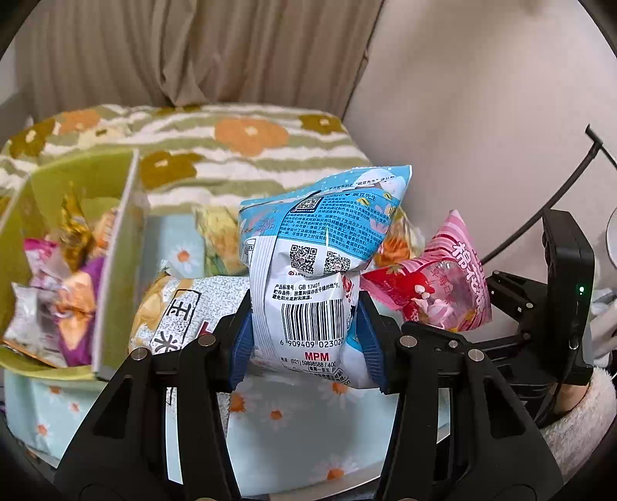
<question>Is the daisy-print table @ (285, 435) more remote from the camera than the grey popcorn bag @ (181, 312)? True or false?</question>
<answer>True.</answer>
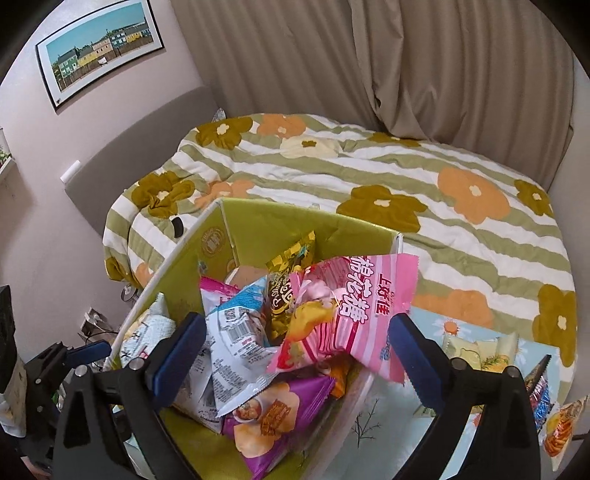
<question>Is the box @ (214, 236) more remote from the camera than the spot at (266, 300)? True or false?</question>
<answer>True.</answer>
